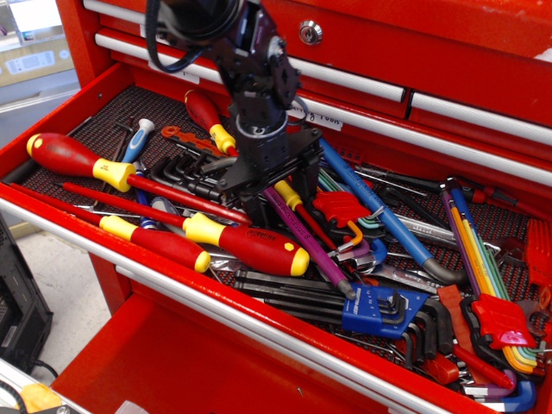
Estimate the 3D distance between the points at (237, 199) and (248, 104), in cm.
9.1
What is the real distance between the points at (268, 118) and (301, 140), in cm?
6.8
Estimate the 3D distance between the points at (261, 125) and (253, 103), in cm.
2.1
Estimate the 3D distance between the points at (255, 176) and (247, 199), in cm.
2.1
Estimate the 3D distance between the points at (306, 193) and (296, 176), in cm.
1.9
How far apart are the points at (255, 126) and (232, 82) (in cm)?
3.7
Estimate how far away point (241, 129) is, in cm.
39.7
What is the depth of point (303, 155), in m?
0.453
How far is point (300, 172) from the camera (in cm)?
46.9
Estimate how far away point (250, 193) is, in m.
0.440
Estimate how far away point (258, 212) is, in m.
0.452
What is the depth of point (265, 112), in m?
0.380
